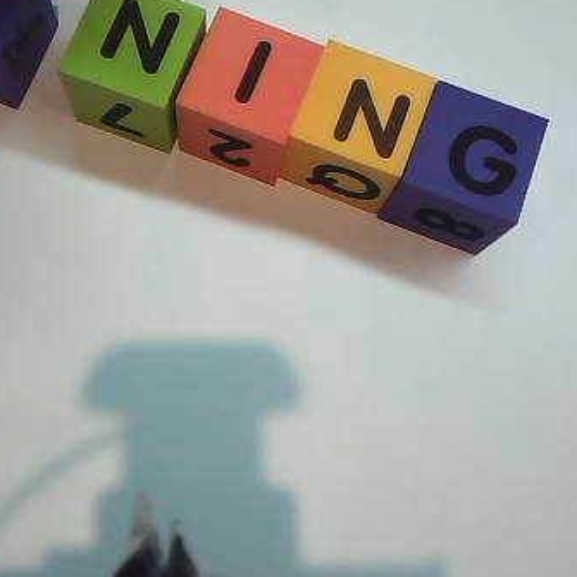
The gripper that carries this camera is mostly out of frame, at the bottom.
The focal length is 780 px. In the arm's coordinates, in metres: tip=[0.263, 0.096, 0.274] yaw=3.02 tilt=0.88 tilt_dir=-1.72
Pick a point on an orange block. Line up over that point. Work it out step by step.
Orange block: pixel (247, 83)
Where the gripper would land: (195, 528)
Gap right in the picture ≈ 0.016 m
Gap up in the picture ≈ 0.183 m
Picture right, in the arm's axes = (cos(yaw), sin(yaw)) = (cos(3.02), sin(3.02)) = (-0.993, 0.121)
Picture up, in the arm's axes = (-sin(yaw), cos(yaw)) = (-0.121, -0.993)
Move = gap right × picture right + gap up × picture up = 0.016 × (-0.993, 0.121) + 0.183 × (-0.121, -0.993) = (-0.038, -0.180) m
New position = tip + move = (0.263, 0.096) + (-0.038, -0.180) = (0.225, -0.084) m
Distance to move = √((-0.038)² + (-0.180)²) = 0.184 m
Lined up before the move (within 0.02 m)? 0.184 ≥ 0.02, so no
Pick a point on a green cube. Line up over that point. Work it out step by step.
Green cube: pixel (135, 40)
Where the gripper would land: (195, 528)
Gap right in the picture ≈ -0.034 m
Gap up in the picture ≈ 0.200 m
Picture right, in the arm's axes = (cos(yaw), sin(yaw)) = (cos(3.02), sin(3.02)) = (-0.993, 0.121)
Picture up, in the arm's axes = (-sin(yaw), cos(yaw)) = (-0.121, -0.993)
Move = gap right × picture right + gap up × picture up = -0.034 × (-0.993, 0.121) + 0.200 × (-0.121, -0.993) = (0.010, -0.203) m
New position = tip + move = (0.263, 0.096) + (0.010, -0.203) = (0.273, -0.107) m
Distance to move = √(0.010² + (-0.203)²) = 0.203 m
Lined up before the move (within 0.02 m)? 0.203 ≥ 0.02, so no
